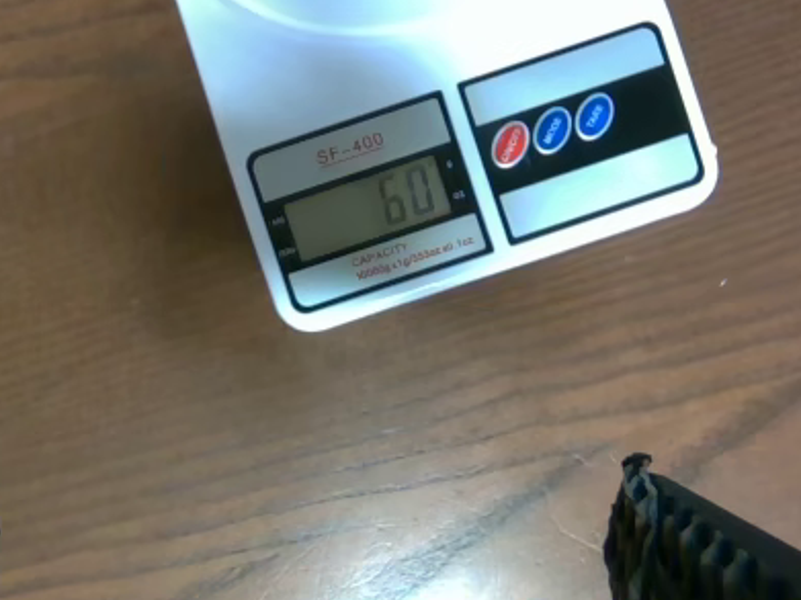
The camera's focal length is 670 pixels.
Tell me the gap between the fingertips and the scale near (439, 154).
Roughly 150 millimeters.
